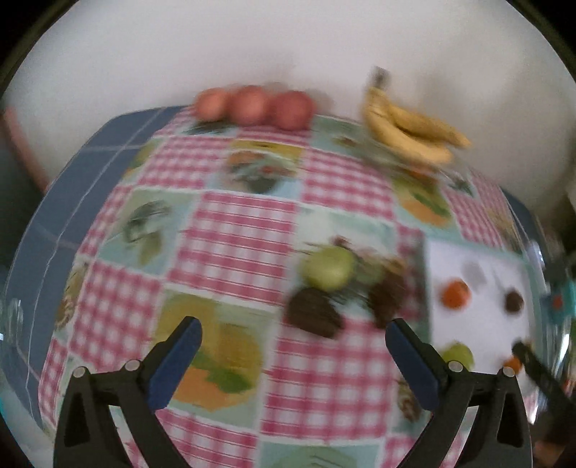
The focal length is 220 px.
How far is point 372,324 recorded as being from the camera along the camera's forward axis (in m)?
0.20

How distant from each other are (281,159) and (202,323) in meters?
0.23

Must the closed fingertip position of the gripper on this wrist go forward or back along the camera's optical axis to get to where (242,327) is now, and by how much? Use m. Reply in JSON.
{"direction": "forward", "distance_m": 0.060}

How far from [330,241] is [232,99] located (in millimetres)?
293

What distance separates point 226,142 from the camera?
1.014 feet

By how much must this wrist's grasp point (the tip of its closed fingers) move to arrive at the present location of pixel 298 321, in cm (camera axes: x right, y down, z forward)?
(0.6, 2.2, 4.6)

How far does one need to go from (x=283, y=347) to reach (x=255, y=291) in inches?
2.33

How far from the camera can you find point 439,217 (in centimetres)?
26.9

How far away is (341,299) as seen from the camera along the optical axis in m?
0.21

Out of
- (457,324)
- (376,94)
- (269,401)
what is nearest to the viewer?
(269,401)

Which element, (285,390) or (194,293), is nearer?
(285,390)

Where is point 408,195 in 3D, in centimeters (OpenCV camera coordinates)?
(17.0, -8.4, 28.3)

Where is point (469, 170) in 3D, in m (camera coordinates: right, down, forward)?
(0.410, -0.190, 0.362)

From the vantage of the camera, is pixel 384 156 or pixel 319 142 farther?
pixel 319 142

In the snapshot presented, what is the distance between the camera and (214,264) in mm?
216

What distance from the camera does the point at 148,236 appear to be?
0.22m

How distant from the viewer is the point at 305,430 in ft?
0.49

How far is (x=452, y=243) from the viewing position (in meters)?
0.23

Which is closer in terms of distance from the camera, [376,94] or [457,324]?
[457,324]

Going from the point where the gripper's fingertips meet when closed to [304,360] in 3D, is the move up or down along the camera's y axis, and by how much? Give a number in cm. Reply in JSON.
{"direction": "down", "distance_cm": 6.2}

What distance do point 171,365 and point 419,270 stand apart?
0.24 meters

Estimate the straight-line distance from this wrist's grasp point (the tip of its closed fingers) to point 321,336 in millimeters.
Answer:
80

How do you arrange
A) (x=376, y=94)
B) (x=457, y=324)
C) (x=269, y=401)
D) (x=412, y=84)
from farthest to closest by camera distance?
(x=412, y=84) → (x=376, y=94) → (x=457, y=324) → (x=269, y=401)

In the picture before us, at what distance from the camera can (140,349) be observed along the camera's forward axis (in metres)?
0.17

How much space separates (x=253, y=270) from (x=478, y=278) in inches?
11.89

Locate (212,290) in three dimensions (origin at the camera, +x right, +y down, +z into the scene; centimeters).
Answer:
(-7.7, 3.7, 20.4)

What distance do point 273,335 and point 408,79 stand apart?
46.9 cm
